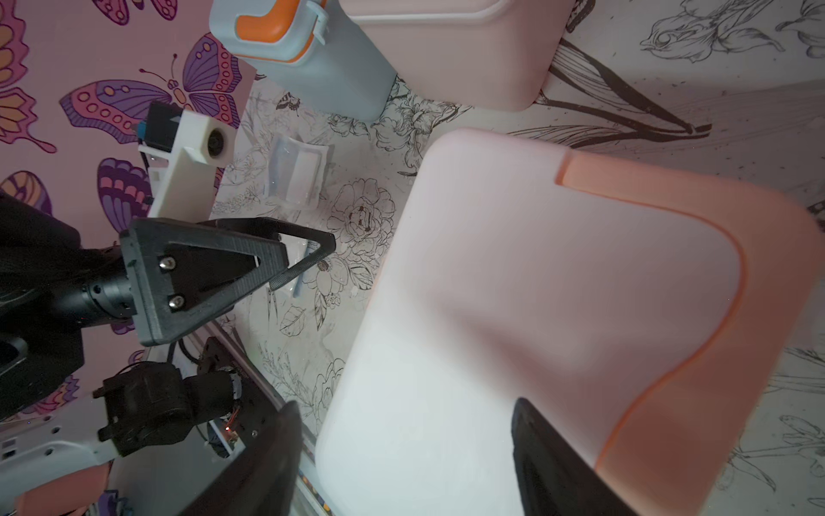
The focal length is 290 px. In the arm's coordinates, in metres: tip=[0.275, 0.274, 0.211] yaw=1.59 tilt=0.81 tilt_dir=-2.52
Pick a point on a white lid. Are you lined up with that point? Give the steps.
White lid: at (279, 47)
Going straight down, the gripper lands at: (459, 386)
Offset right in the picture ≈ -0.166 m
Offset up in the picture ≈ 0.252 m
Picture right, in the arm's axes = (cos(yaw), sin(yaw)) = (cos(1.59), sin(1.59)) = (-0.019, 1.000)
Picture up, in the arm's axes = (-sin(yaw), cos(yaw)) = (-1.000, -0.019)
Move = offset right × picture right + offset up × picture up = -0.166 × (-0.019, 1.000) + 0.252 × (-1.000, -0.019) = (-0.249, -0.171) m
Target = tip + move = (0.275, 0.274) + (-0.249, -0.171) = (0.026, 0.103) m
Distance to move = √((-0.249)² + (-0.171)²) = 0.302 m
Lined up (within 0.02 m)? 0.302 ≥ 0.02, so no
